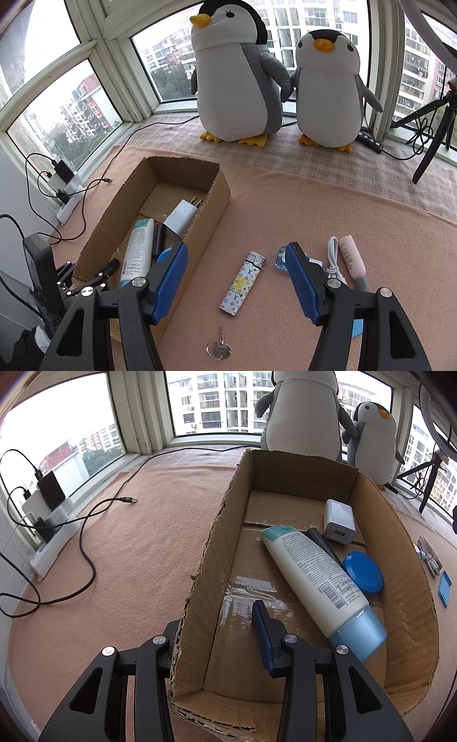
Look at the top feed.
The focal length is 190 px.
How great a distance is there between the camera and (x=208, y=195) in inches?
8.66

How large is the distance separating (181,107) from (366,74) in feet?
1.67

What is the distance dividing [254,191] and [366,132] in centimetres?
28.0

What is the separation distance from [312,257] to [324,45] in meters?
0.29

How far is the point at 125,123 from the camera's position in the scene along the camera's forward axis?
605mm

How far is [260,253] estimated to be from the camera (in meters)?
0.23

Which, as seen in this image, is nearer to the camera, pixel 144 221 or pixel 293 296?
pixel 293 296

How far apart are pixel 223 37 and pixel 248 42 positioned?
0.132ft

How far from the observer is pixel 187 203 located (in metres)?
0.27

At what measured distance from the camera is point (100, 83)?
473mm

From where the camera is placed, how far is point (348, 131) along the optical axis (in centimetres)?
26.2

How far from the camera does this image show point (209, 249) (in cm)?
24.7

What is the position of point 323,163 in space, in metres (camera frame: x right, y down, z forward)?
(0.161, -0.040, 0.293)

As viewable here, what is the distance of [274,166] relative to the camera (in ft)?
1.04

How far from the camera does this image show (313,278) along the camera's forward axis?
0.07 m

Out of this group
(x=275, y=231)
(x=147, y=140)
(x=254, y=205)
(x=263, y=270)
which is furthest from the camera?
(x=147, y=140)

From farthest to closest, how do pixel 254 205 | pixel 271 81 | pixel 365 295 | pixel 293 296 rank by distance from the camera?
pixel 271 81 > pixel 254 205 > pixel 293 296 > pixel 365 295

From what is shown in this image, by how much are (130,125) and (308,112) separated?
597mm

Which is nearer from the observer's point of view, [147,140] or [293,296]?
[293,296]

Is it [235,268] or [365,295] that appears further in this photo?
[235,268]

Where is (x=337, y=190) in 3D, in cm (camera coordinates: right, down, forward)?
(16.3, 0.5, 25.1)

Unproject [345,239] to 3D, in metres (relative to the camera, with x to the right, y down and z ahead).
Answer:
(0.139, 0.062, 0.186)

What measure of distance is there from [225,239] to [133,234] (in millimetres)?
146
